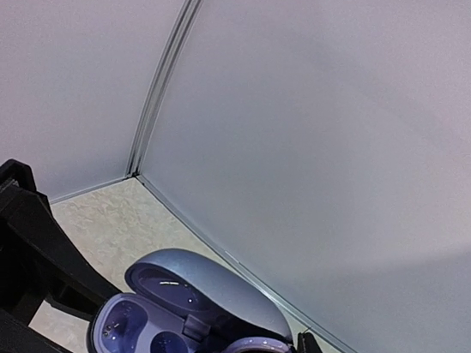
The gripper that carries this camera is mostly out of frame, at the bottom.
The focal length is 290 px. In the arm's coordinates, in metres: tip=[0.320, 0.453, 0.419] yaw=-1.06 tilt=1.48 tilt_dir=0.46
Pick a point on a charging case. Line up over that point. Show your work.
Charging case: at (190, 307)
Spot straight below the gripper: (279, 345)
Offset right in the picture ~ -0.034 m
Offset up in the picture ~ 0.001 m
Picture right, in the arm's axes = (cos(yaw), sin(yaw)) = (cos(-1.06), sin(-1.06)) = (0.489, -0.872)
Picture up, in the arm's axes = (-sin(yaw), cos(yaw)) = (0.872, 0.489)
Move = offset right * picture right + offset up * picture up = -0.034 * (0.489, -0.872) + 0.001 * (0.872, 0.489) = (-0.016, 0.030) m
Goal = tip + move = (0.320, 0.453) + (-0.016, 0.030) = (0.304, 0.483) m
Distance to move = sqrt((-0.016)**2 + 0.030**2) = 0.034 m
Lined up already (within 0.02 m)? 0.034 >= 0.02, so no
